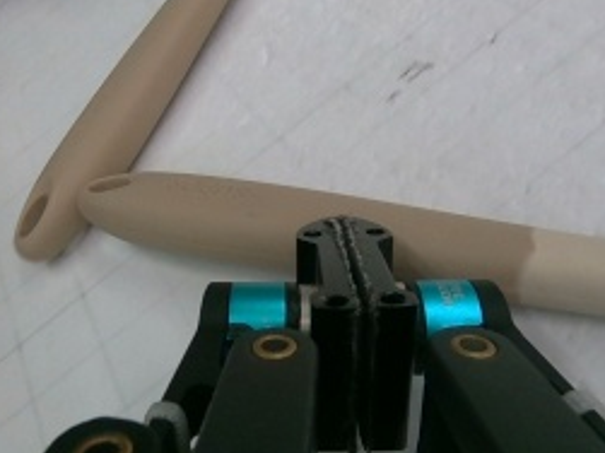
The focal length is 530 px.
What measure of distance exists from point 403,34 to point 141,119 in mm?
82

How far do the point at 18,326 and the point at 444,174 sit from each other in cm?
12.8

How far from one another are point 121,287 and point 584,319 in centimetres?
11.3

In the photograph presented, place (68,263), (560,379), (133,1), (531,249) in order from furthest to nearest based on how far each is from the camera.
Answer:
(133,1), (68,263), (531,249), (560,379)

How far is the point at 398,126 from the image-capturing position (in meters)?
0.137

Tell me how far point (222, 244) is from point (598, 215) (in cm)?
7.8

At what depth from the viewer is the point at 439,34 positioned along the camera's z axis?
14.8 cm

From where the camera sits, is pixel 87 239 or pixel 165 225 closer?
pixel 165 225

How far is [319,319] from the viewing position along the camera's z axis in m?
0.073

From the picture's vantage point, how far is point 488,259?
89 millimetres

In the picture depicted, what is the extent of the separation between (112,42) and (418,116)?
0.137 m

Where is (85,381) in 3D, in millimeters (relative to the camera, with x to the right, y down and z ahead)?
(-57, 41, 133)

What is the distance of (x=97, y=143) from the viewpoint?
154 millimetres

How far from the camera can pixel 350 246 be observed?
0.090 meters

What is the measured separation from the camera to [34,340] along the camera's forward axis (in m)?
0.147

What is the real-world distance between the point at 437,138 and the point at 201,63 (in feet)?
0.300

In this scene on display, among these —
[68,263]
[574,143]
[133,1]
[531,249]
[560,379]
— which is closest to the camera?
[560,379]

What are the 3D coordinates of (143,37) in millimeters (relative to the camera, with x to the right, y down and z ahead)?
(-52, -61, 170)

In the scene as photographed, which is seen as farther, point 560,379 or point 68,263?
point 68,263

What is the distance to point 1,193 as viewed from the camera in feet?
0.616

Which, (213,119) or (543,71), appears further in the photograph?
(213,119)

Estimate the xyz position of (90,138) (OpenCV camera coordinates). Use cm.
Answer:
(-6.3, -2.6, 15.4)

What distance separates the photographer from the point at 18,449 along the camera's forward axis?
0.131m
